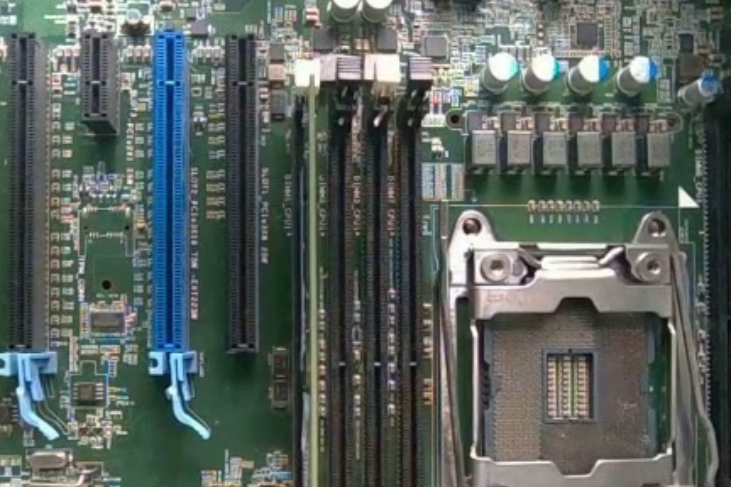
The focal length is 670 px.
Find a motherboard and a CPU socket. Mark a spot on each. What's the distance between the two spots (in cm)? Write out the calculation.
Motherboard: pixel (92, 251), depth ≈ 19.6 cm
CPU socket: pixel (572, 374), depth ≈ 19.8 cm
Offset across the image ≈ 14.7 cm
Depth offset = 19.8 − 19.6 = 0.2 cm
Distance = √(offset across the image² + depth offset²) = √(14.7² + 0.2²) = 14.7 cm
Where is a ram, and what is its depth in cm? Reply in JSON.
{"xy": [310, 317], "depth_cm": 19.3}
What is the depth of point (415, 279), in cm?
19.7
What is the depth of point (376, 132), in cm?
19.6
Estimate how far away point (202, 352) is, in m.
0.197
